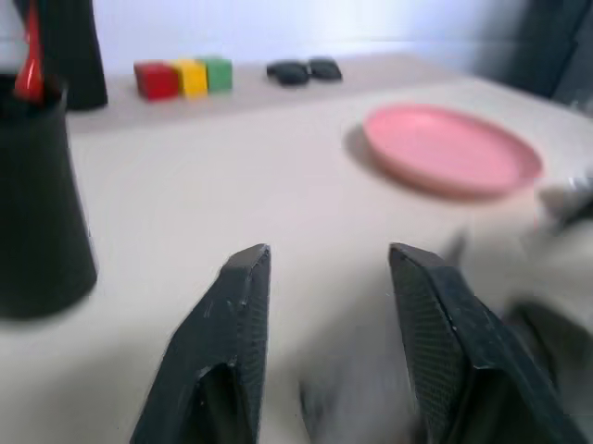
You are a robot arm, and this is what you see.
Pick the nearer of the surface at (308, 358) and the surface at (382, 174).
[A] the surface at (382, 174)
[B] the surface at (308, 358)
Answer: B
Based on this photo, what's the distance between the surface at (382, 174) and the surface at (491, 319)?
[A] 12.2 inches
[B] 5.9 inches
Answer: A
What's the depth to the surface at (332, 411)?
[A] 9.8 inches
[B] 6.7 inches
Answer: B
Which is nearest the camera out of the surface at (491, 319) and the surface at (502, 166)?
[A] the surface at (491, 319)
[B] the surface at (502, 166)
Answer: A
